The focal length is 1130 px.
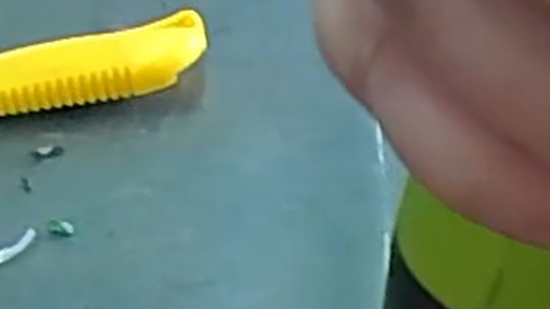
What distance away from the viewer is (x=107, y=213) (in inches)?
16.77

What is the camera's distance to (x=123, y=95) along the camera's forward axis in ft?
1.56

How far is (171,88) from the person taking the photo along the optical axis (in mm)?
487

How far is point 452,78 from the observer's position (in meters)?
0.12

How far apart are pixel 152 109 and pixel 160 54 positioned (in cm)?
2.3

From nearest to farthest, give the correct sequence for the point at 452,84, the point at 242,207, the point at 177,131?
the point at 452,84 < the point at 242,207 < the point at 177,131

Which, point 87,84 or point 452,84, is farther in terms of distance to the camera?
point 87,84

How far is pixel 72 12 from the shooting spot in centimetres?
57.2

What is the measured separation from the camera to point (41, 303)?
389 millimetres

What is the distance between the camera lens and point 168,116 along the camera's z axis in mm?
480

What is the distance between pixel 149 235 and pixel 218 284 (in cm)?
3.9

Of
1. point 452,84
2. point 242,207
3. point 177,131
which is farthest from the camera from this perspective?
point 177,131

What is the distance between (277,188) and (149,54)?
8.9cm

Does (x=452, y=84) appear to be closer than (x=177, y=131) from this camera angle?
Yes

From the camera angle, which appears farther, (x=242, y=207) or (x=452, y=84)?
(x=242, y=207)

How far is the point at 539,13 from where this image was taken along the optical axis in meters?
0.11

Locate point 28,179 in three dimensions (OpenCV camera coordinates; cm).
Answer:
(-9.7, 1.0, 44.6)

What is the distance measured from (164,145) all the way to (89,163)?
0.03m

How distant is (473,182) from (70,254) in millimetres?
298

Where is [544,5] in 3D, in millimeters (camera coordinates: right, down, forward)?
(27, -15, 113)

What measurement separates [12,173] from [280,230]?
11.5cm

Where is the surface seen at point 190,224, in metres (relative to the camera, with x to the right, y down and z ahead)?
(-0.031, 0.026, 0.417)

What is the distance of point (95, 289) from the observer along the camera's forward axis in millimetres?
394
